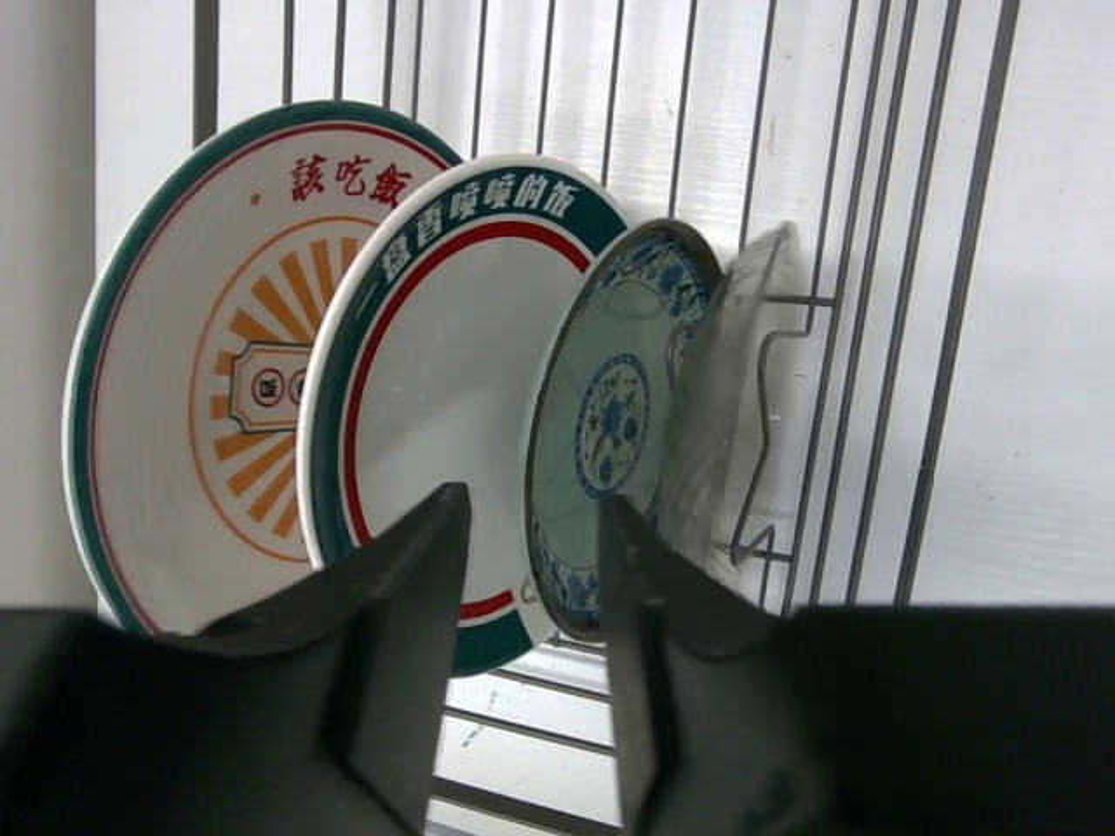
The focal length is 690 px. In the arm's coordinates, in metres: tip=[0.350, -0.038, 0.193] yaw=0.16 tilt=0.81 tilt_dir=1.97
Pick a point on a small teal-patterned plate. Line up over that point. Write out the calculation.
Small teal-patterned plate: at (601, 408)
Spot straight below the gripper: (608, 443)
Error right in the image ≈ -0.001 m
Error up in the image ≈ 0.012 m
Image right, in the arm's axes = (cos(yaw), sin(yaw)) = (cos(0.16), sin(0.16)) = (0.987, 0.159)
Image up, in the arm's axes = (-sin(yaw), cos(yaw)) = (-0.159, 0.987)
Move = error right × image right + error up × image up = -0.001 × (0.987, 0.159) + 0.012 × (-0.159, 0.987) = (-0.003, 0.012) m
New position = tip + move = (0.350, -0.038) + (-0.003, 0.012) = (0.347, -0.026) m
Distance to move = √((-0.003)² + 0.012²) = 0.012 m
Lined up to begin with (within 0.02 m)? 0.012 < 0.02, so yes
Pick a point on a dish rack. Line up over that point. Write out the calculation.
Dish rack: at (884, 30)
Spot straight below the gripper: (608, 443)
Error right in the image ≈ 0.099 m
Error up in the image ≈ 0.163 m
Image right, in the arm's axes = (cos(yaw), sin(yaw)) = (cos(0.16), sin(0.16)) = (0.987, 0.159)
Image up, in the arm's axes = (-sin(yaw), cos(yaw)) = (-0.159, 0.987)
Move = error right × image right + error up × image up = 0.099 × (0.987, 0.159) + 0.163 × (-0.159, 0.987) = (0.072, 0.177) m
New position = tip + move = (0.350, -0.038) + (0.072, 0.177) = (0.422, 0.139) m
Distance to move = √(0.072² + 0.177²) = 0.191 m
Lined up to begin with (within 0.02 m)? 0.191 ≥ 0.02, so no
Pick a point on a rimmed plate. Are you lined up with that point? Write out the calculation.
Rimmed plate: at (211, 296)
Spot straight below the gripper: (608, 443)
Error right in the image ≈ -0.102 m
Error up in the image ≈ 0.048 m
Image right, in the arm's axes = (cos(yaw), sin(yaw)) = (cos(0.16), sin(0.16)) = (0.987, 0.159)
Image up, in the arm's axes = (-sin(yaw), cos(yaw)) = (-0.159, 0.987)
Move = error right × image right + error up × image up = -0.102 × (0.987, 0.159) + 0.048 × (-0.159, 0.987) = (-0.108, 0.031) m
New position = tip + move = (0.350, -0.038) + (-0.108, 0.031) = (0.242, -0.007) m
Distance to move = √((-0.108)² + 0.031²) = 0.112 m
Lined up (within 0.02 m)? 0.112 ≥ 0.02, so no
